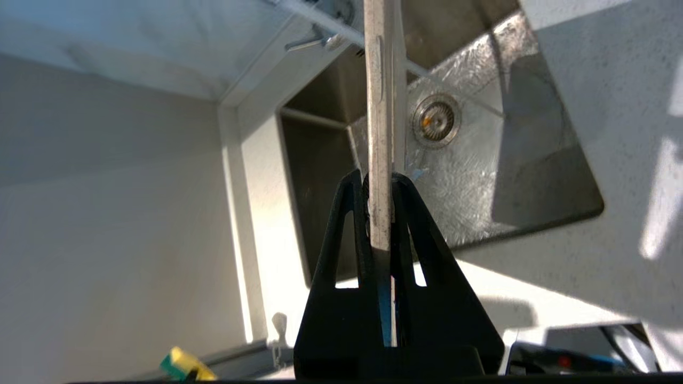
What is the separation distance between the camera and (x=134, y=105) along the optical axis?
0.767m

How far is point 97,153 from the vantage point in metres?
0.677

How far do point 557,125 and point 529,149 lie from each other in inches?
2.27

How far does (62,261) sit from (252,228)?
350 mm

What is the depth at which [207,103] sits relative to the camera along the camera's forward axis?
0.882 meters

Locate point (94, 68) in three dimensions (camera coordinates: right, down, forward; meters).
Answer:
(-0.512, -0.254, 0.710)

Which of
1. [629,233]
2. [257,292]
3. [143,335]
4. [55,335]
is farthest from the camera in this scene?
[257,292]

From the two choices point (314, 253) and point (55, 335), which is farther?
point (314, 253)

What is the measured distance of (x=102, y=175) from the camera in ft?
2.192

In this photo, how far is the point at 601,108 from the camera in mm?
361

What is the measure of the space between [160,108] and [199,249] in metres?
0.346

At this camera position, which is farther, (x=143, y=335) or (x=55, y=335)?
(x=143, y=335)

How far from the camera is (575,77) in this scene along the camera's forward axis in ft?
1.249

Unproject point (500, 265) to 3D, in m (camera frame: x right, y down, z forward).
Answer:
(0.193, 0.091, 0.425)

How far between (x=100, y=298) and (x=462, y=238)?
67.3cm

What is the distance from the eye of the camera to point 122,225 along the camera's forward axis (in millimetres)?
661

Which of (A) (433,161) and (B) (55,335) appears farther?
(A) (433,161)

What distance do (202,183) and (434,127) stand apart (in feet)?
1.803

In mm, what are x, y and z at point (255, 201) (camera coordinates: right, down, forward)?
(-205, 22, 809)

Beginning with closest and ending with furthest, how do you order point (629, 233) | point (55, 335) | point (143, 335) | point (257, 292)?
point (629, 233)
point (55, 335)
point (143, 335)
point (257, 292)

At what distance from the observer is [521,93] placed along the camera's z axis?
633 millimetres

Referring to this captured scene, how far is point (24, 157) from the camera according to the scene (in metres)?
0.584

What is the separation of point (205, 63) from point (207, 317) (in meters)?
0.537
